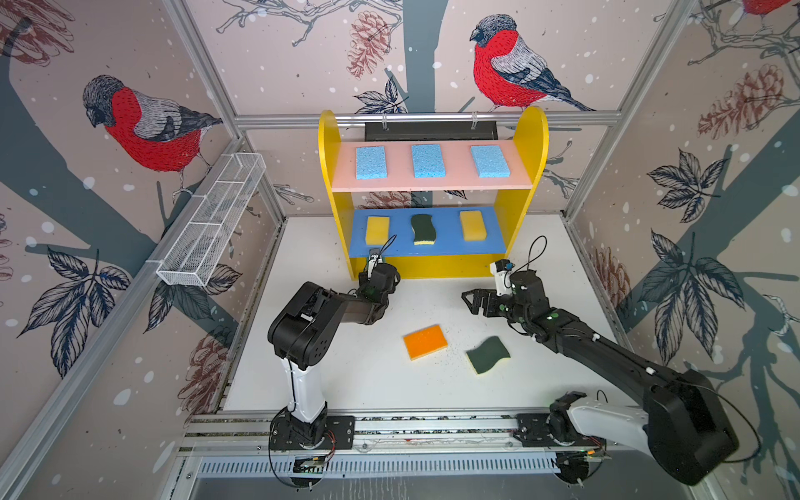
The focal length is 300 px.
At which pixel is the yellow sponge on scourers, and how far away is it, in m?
(473, 226), 0.975 m
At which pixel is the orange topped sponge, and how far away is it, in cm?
(420, 343), 88.0 cm
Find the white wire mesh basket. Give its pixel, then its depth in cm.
(231, 194), 86.4 cm
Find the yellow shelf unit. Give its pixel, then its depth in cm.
(410, 242), 95.4 cm
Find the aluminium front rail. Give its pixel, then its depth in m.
(233, 433), 0.762 m
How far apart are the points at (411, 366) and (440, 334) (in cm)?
12.3
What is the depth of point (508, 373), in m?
0.849
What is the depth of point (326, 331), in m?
0.509
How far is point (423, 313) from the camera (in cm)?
95.9
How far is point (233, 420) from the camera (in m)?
0.779
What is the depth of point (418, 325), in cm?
92.6
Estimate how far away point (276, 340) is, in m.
0.517
